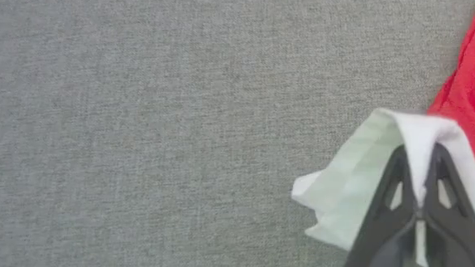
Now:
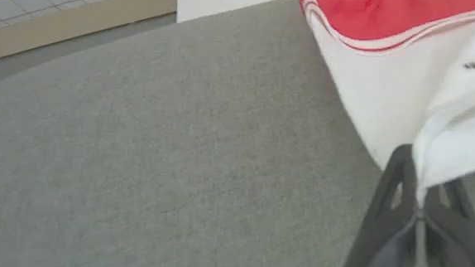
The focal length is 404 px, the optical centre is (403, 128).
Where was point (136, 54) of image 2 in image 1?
out of view
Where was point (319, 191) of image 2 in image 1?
out of view
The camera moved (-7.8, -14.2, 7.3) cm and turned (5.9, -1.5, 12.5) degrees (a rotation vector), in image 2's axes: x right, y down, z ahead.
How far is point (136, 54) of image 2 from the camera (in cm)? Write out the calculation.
In image 1: out of view, so can't triangulate
Depth ≈ 27.3 cm
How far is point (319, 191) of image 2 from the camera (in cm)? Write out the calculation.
In image 1: out of view, so can't triangulate
Depth ≈ 19.7 cm
